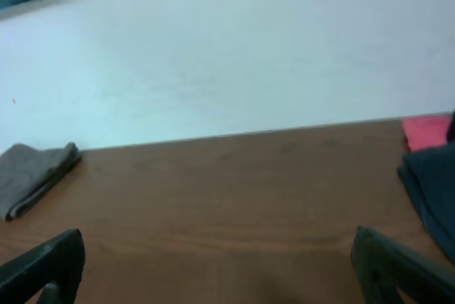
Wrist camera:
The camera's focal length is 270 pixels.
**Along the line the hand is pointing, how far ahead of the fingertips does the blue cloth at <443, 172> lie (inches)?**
Roughly 9.3 inches.

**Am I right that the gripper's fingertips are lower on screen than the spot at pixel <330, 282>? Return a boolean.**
False.

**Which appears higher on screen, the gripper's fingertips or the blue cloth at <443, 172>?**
The blue cloth at <443, 172>.

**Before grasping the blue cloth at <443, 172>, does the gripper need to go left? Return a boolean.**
False

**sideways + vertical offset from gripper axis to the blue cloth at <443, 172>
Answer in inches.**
Right 11.5 inches; down 3.9 inches.

